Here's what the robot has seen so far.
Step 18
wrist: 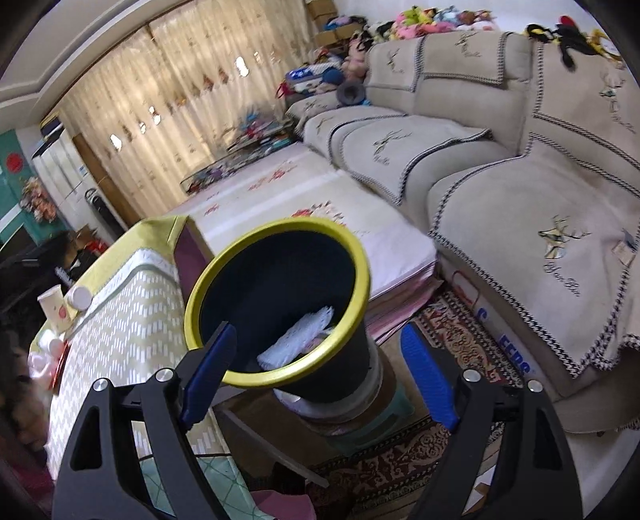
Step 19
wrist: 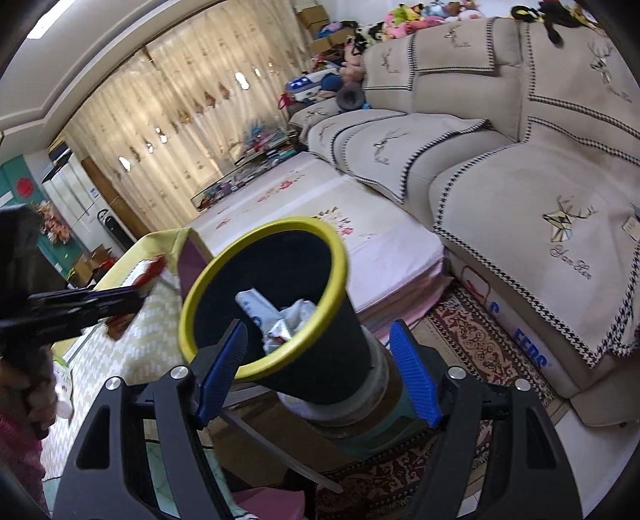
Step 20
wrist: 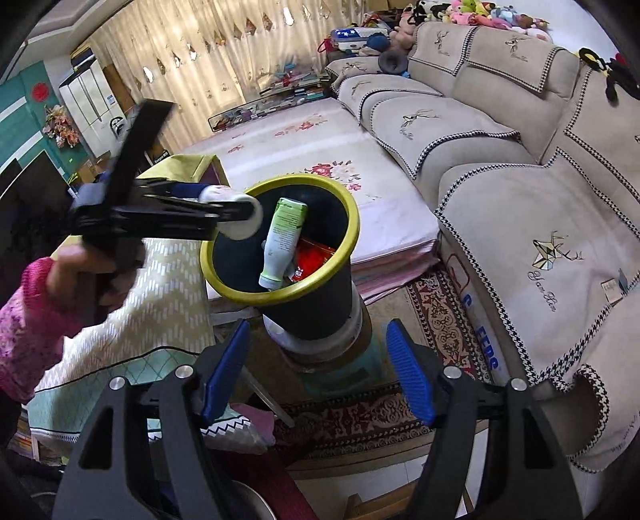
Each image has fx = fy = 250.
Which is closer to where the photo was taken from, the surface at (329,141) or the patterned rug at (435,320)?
The patterned rug at (435,320), it seems.
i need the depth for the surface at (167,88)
Depth: 1888 millimeters.
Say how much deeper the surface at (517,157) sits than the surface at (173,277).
It's 401 millimeters deeper.
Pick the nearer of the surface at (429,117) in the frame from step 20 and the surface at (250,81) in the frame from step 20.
Going with the surface at (429,117) in the frame from step 20.
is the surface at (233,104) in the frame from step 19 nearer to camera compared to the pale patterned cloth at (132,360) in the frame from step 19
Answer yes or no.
No.
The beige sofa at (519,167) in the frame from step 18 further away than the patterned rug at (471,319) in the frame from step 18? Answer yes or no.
No.
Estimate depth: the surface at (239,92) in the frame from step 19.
Maybe 2165 millimeters.
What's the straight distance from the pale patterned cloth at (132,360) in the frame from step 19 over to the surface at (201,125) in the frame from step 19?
It's about 2881 millimeters.
